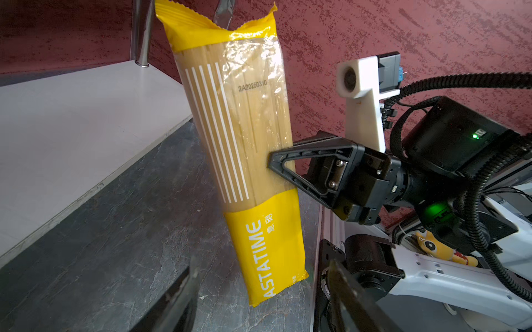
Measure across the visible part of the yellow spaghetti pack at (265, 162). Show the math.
Actual size: about 26.8 cm
Endpoints: (222, 28), (303, 280)
Size in pixels = sqrt((303 - 222)^2 + (280 - 28)^2) = 265 px
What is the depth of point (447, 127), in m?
0.179
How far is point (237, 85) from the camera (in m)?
0.143
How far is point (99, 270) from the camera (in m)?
0.246
